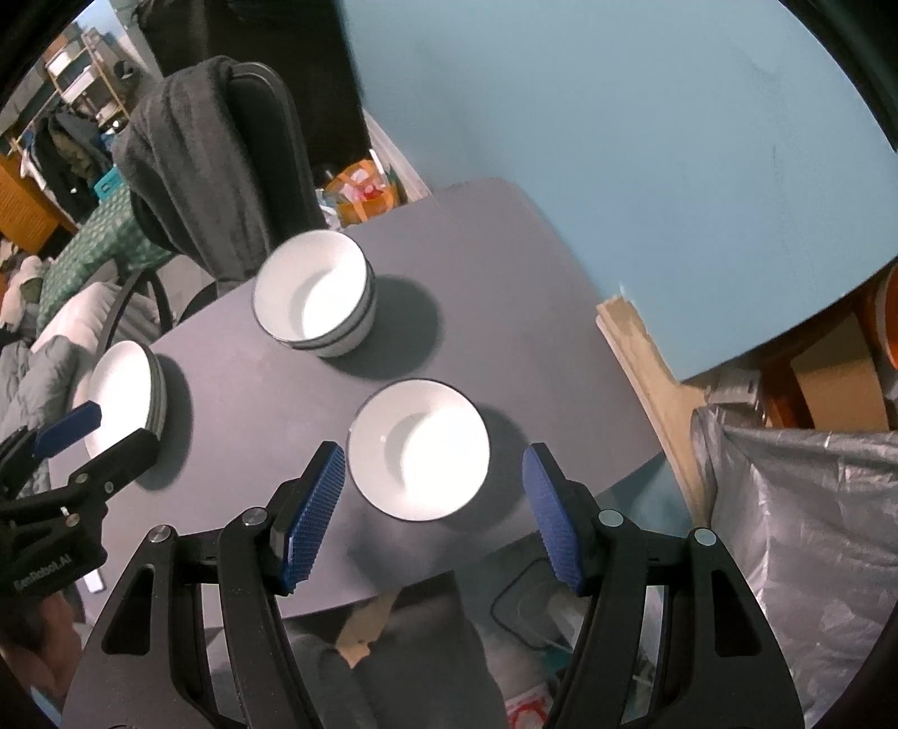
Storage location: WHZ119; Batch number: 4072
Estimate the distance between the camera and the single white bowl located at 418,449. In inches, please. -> approximately 11.9 inches
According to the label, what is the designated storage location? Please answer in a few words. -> Location WHZ119
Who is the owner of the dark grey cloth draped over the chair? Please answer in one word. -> Unknown
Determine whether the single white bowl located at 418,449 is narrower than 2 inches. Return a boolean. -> false
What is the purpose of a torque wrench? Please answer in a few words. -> Tightening fasteners to a set torque
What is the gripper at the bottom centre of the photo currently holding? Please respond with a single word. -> Nothing
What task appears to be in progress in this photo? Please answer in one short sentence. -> White bowls appear to be being stacked on a grey table.
